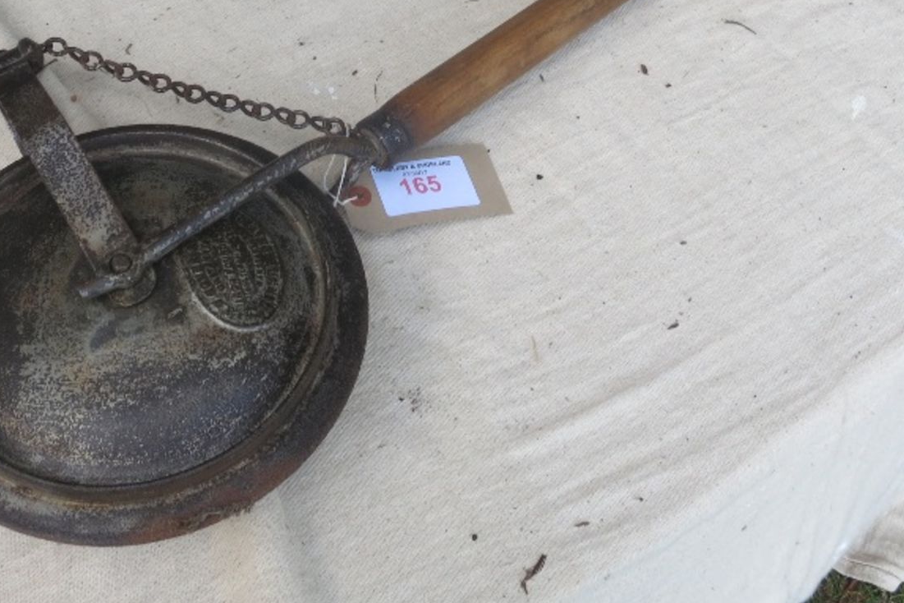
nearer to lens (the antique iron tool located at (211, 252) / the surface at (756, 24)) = the antique iron tool located at (211, 252)
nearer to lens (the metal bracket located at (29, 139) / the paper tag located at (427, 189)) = the metal bracket
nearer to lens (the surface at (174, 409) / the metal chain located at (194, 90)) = the surface at (174, 409)
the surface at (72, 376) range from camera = 92.2 centimeters
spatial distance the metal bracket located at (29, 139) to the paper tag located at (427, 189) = 28.4 centimeters
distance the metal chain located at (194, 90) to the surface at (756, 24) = 43.8 centimeters
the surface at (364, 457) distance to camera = 98.1 centimeters
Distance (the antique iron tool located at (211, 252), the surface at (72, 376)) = 11.2 centimeters
